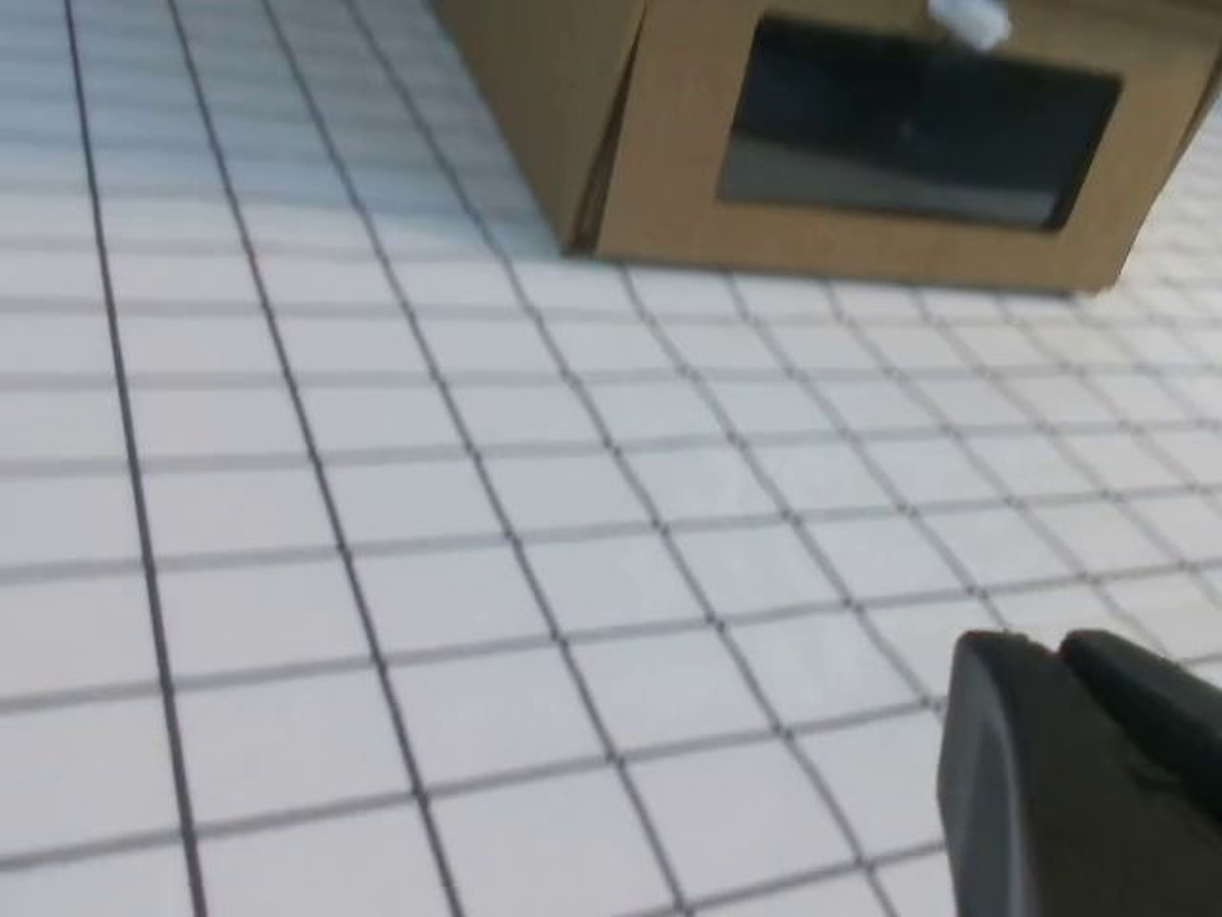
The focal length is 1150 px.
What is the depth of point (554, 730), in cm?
28.3
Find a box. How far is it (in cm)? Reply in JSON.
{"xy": [631, 104], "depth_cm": 42.5}
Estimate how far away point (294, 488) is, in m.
0.33
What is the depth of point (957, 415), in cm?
45.3
